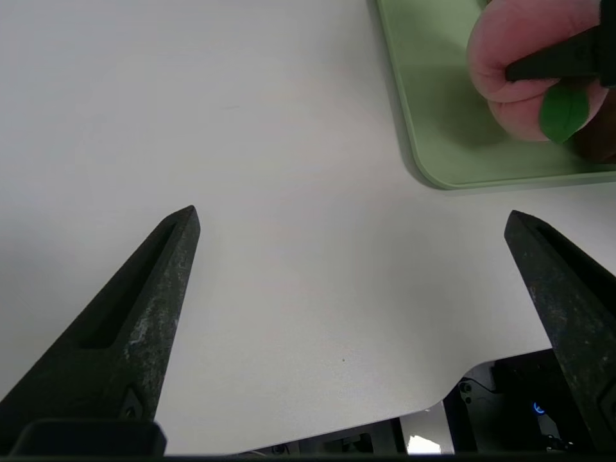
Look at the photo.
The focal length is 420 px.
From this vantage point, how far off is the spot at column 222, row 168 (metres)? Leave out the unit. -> 0.33
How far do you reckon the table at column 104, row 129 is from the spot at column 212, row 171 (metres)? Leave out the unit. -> 0.09
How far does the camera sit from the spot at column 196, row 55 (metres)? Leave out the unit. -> 0.35
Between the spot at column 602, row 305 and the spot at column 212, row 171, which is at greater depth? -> spot at column 212, row 171
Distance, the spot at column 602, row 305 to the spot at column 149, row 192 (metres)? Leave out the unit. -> 0.30
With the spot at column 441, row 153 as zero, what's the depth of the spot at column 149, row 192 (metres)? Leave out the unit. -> -0.05
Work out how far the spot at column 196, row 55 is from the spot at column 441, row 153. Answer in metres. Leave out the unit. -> 0.23
